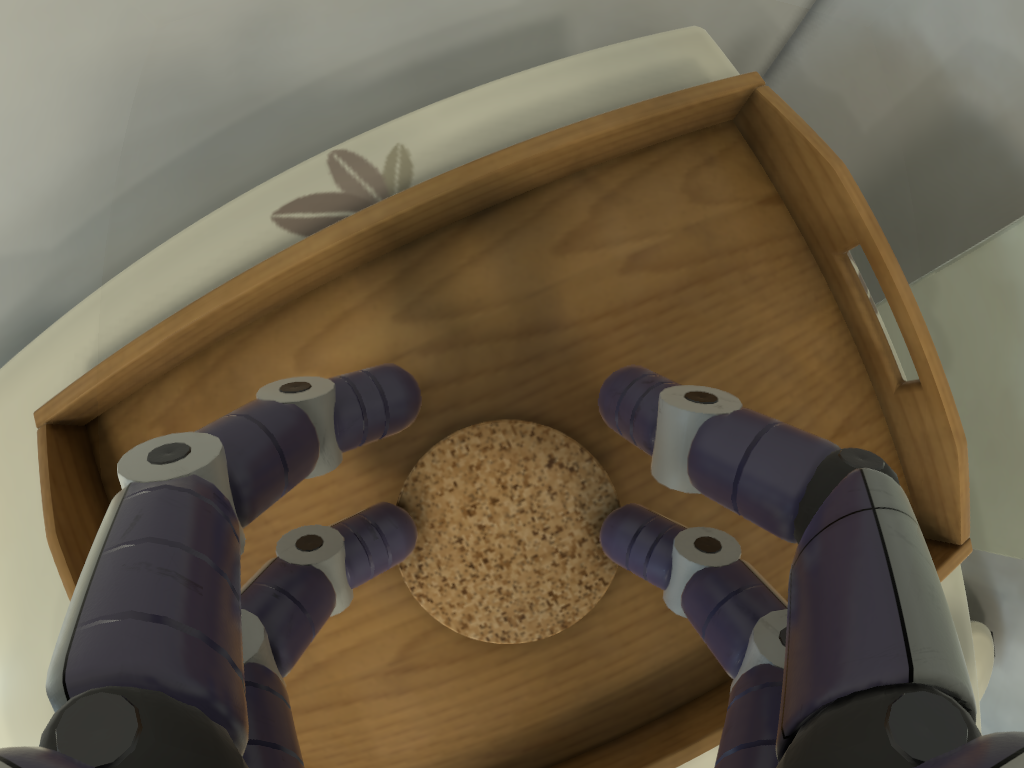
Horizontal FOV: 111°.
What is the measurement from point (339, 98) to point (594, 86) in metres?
0.32

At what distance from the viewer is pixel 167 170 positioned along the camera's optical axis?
42.7 cm

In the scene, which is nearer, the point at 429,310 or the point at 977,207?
the point at 429,310

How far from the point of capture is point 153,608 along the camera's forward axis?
0.06 metres

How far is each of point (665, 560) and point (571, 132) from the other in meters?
0.20

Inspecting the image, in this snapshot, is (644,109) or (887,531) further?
(644,109)

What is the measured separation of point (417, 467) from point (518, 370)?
71mm

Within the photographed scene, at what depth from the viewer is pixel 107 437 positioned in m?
0.25

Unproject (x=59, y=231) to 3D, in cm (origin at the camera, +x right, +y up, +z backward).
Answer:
(-47.6, 16.0, -39.5)

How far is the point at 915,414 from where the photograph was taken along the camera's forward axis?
23.1 cm

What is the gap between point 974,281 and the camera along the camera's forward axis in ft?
1.25

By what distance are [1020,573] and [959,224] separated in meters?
0.63

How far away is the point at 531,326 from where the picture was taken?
0.26 meters

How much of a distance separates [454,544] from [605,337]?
0.405 feet

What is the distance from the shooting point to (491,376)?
0.842ft

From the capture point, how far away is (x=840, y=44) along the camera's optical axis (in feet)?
1.92

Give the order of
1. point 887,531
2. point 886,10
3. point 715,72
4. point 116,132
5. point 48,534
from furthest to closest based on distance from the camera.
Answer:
point 886,10, point 116,132, point 715,72, point 48,534, point 887,531

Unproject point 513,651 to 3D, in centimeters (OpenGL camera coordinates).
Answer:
(0.1, -13.5, -24.3)

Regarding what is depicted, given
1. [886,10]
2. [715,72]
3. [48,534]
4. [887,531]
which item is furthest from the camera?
[886,10]

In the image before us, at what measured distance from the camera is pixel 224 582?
3.10 inches

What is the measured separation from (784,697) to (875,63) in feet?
2.84

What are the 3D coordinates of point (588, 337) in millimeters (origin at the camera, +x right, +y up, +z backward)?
(38, 23, -260)

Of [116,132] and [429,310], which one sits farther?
[116,132]
